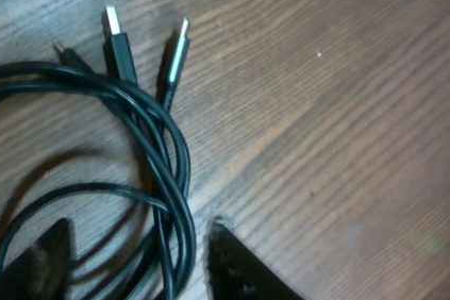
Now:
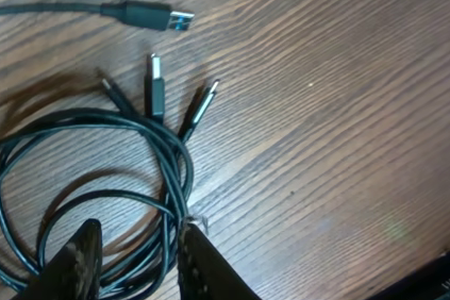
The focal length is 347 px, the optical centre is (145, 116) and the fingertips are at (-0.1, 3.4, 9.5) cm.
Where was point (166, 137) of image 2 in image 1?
[142, 105]
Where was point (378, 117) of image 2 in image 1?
[399, 95]
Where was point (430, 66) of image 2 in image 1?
[447, 33]
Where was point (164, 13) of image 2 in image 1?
out of view
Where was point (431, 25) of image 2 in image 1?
out of view
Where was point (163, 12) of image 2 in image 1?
out of view
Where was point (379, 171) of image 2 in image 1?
[408, 163]
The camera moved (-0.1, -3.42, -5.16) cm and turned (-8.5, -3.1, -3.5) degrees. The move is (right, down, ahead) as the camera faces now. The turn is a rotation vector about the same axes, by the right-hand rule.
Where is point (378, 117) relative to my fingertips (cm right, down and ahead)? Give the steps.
Same point in image 1: (399, 95)
Lens distortion: small
Without the rotation = (399, 95) rotated by (8.5, 3.1, 3.5) degrees = (436, 58)
Disparity in y = 58 − 117 = -59 px
Pixels from centre = 58 − 116 = -58 px
Depth = (focal length × move down − pixels from centre × move ahead) / disparity = (347 × (-3.42) − (-58) × (-5.16)) / (-59) = (-1186.74 − 299.28) / (-59) = -1486.02 / (-59) = 25.2 cm
Right of the camera ≈ 17.1 cm
Down from the camera ≈ 0.1 cm
Offset = (right, down, depth) − fingertips = (17.1, 0.1, 25.2) − (-0.1, 3.4, 9.5) = (17.2, -3.3, 15.7) cm
Would closing now pinch that exact spot? no
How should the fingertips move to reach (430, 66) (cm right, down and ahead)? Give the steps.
Same point in image 1: (447, 33)
Lens distortion: small
Without the rotation = (447, 33) rotated by (8.5, 3.1, 3.5) degrees = (504, -8)
Disparity in x = 504 − 430 = 74 px
Pixels from centre = 504 − 145 = 359 px
Depth = (focal length × move right − pixels from centre × move ahead) / disparity = (347 × (-0.1) − 359 × (-5.16)) / 74 = (-34.7 − (-1852.44)) / 74 = 1817.74 / 74 = 24.6 cm
Right of the camera ≈ 20.6 cm
Down from the camera ≈ -3.6 cm
Offset = (right, down, depth) − fingertips = (20.6, -3.6, 24.6) − (-0.1, 3.4, 9.5) = (20.7, -7.0, 15.1) cm
Would closing now pinch that exact spot? no
